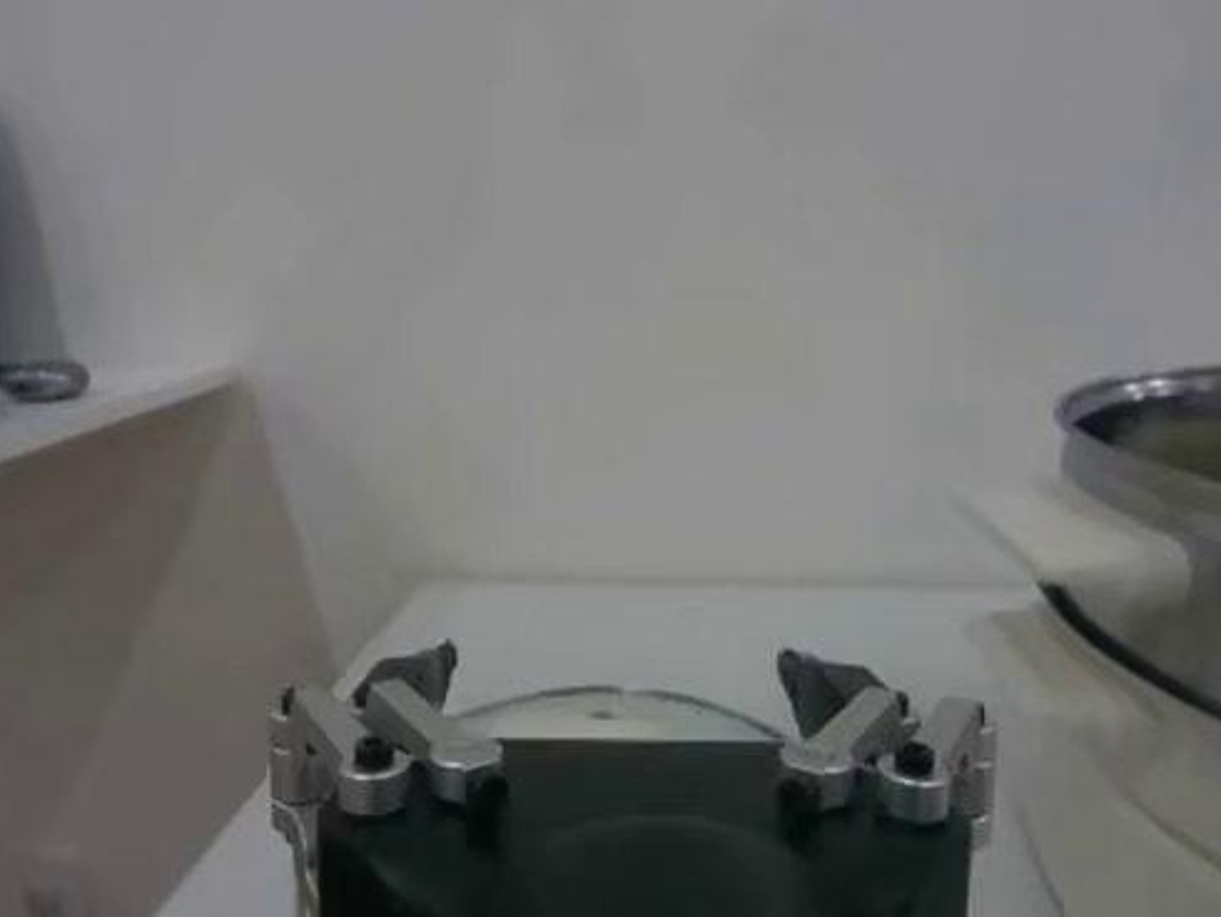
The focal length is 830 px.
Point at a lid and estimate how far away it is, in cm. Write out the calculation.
Pixel: (611, 713)
Endpoints: (467, 710), (746, 716)
Span in the image = √((746 - 467)² + (716 - 710)²) = 279 px
Real span ≈ 17.7 cm
Depth = focal length · real span / span in the image = 830 · 17.7 / 279 = 52.7 cm
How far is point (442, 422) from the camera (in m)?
0.712
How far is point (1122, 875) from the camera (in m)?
0.295
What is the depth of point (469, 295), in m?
0.682
